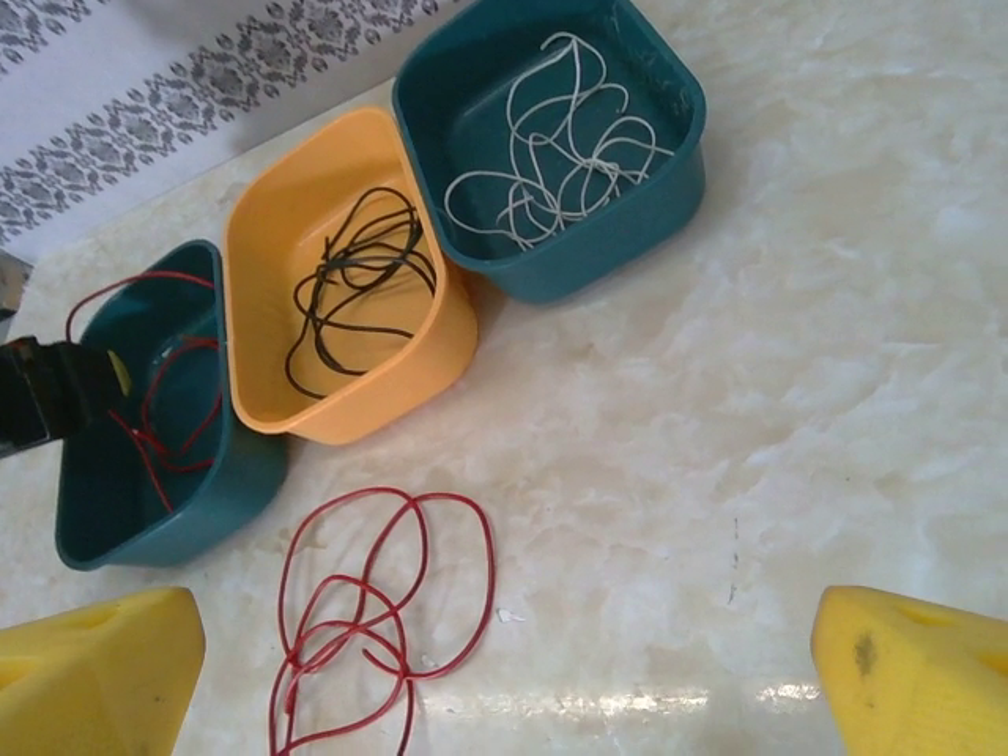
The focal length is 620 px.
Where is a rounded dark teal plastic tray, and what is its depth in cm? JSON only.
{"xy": [449, 98], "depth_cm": 48.3}
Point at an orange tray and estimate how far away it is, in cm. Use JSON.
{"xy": [300, 203], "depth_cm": 50.9}
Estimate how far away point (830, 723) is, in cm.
24.4
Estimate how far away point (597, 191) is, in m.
0.402
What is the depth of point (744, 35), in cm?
40.7
